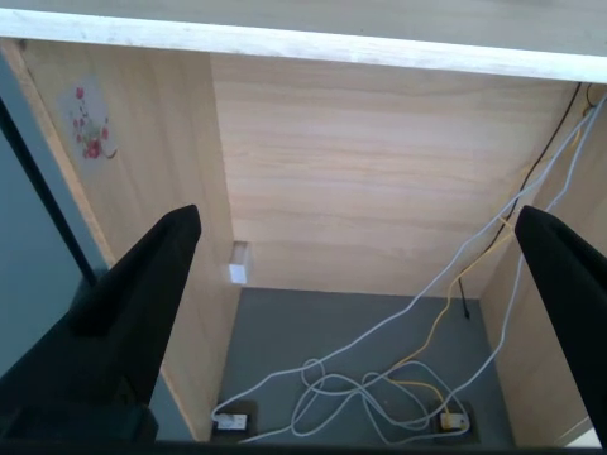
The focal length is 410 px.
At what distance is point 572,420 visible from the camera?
2.613ft

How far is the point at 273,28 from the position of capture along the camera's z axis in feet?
0.873

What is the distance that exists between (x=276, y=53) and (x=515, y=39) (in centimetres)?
15.1

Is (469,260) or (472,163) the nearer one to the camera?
(472,163)

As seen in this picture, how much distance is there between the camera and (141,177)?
0.520 meters

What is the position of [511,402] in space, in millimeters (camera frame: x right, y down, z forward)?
(522, 439, 1027)

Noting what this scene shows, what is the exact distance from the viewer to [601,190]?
2.482 feet

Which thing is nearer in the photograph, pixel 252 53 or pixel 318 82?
pixel 252 53

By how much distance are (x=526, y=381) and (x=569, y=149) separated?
0.536 m

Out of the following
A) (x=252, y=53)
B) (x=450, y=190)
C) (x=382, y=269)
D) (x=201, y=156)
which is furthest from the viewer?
(x=382, y=269)

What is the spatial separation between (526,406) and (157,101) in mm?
997

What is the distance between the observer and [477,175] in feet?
3.053

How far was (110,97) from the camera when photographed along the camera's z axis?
440 millimetres

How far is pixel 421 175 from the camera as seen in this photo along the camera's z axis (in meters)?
0.944

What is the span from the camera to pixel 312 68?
0.796 m

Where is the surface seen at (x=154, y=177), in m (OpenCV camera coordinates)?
(-0.188, -0.063, 0.563)

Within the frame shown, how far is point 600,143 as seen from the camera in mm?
765

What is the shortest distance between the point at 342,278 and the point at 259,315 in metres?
0.252

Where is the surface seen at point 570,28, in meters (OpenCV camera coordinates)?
(0.179, -0.133, 0.277)

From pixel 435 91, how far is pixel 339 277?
0.593 metres

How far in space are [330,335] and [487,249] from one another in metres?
0.477

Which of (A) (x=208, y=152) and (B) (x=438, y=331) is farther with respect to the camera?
(B) (x=438, y=331)

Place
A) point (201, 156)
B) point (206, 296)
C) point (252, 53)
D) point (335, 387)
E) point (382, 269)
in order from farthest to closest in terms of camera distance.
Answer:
point (382, 269), point (335, 387), point (206, 296), point (201, 156), point (252, 53)
